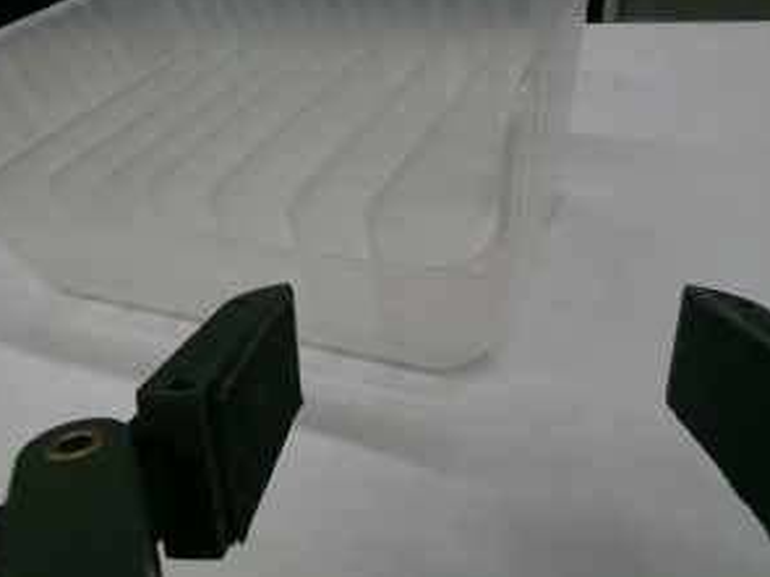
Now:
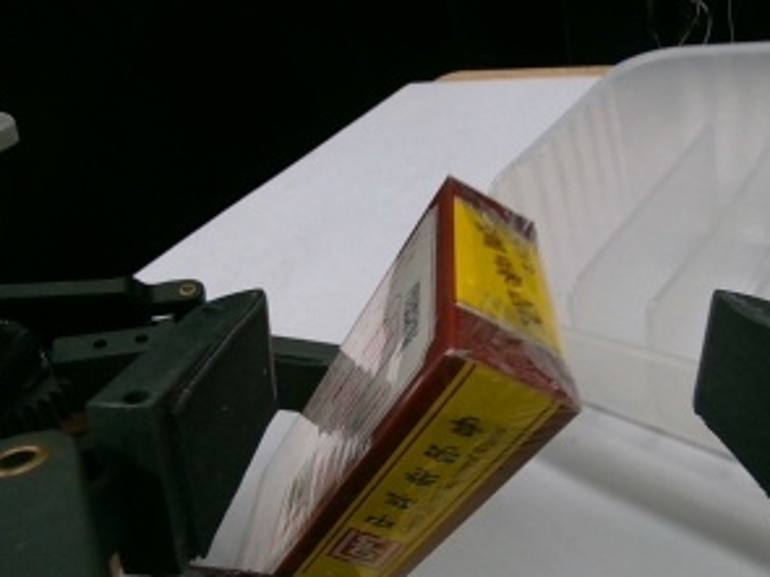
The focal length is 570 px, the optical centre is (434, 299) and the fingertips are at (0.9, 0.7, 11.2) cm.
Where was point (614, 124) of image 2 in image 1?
[102, 29]
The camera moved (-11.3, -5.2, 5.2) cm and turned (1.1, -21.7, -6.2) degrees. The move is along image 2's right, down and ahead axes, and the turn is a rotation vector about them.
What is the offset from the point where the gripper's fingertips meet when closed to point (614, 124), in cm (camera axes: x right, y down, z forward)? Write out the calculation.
Match in image 1: (102, 29)
Lens distortion: small
Without the rotation = (102, 29) rotated by (-1.1, 21.7, 6.2) degrees = (375, 54)
Parallax in x = 375 - 614 = -239 px
Pixels from centre = 375 - 434 = -59 px
Depth = (focal length * move right - pixels from centre * move ahead) / parallax = (570 * (-11.3) - (-59) * 5.2) / (-239) = (-6441 - (-306.8)) / (-239) = -6134.2 / (-239) = 25.7 cm
Right of the camera = (x - centre x) * depth / focal length = (614 - 434) * 25.7 / 570 = 8.1 cm
Down from the camera = (y - centre y) * depth / focal length = (124 - 299) * 25.7 / 570 = -7.9 cm
From the fingertips = (right, down, depth) - fingertips = (8.1, -7.9, 25.7) - (0.9, 0.7, 11.2) = (7.2, -8.6, 14.5) cm
Would the fingertips close on that exact spot? no
